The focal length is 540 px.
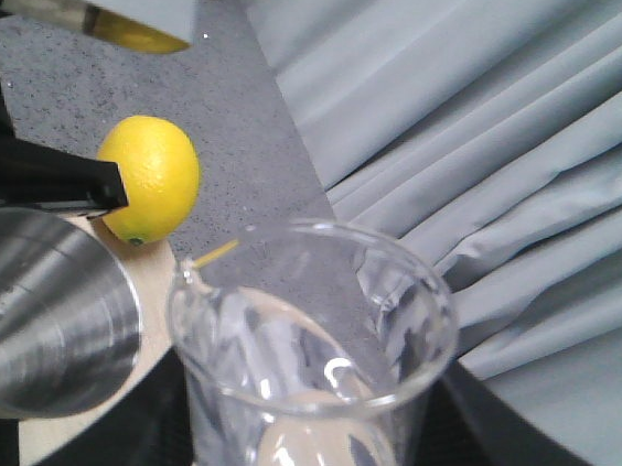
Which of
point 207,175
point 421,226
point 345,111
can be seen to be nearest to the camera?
point 207,175

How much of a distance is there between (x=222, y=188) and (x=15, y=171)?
0.357m

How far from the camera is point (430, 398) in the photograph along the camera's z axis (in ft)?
0.316

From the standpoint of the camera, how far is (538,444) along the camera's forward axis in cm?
7.6

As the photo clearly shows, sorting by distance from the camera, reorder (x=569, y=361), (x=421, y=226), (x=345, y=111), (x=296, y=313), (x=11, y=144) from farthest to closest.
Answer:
(x=345, y=111), (x=421, y=226), (x=569, y=361), (x=11, y=144), (x=296, y=313)

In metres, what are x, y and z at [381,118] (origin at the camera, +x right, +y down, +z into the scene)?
(0.087, -0.143, 0.673)

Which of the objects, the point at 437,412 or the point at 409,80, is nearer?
the point at 437,412

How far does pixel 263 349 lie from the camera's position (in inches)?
4.61

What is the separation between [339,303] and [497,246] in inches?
19.31

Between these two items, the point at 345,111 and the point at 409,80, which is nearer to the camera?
the point at 409,80

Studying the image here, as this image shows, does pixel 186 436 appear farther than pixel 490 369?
No

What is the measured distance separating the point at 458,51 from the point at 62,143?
17.55 inches

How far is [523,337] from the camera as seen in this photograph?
56.5cm

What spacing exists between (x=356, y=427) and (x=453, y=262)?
52.4 centimetres

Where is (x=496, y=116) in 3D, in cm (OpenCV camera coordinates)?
(20.3, -12.8, 59.1)

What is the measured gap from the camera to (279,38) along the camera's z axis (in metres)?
0.769

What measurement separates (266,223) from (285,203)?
6.1cm

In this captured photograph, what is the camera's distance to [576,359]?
56.9cm

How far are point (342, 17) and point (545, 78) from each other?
29.6 cm

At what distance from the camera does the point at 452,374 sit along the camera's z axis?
0.317 feet

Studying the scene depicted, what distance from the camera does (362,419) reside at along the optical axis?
8.1cm

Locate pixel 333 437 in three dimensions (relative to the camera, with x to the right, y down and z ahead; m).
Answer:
(0.004, 0.033, 0.088)

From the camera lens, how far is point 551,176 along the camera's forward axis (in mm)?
544
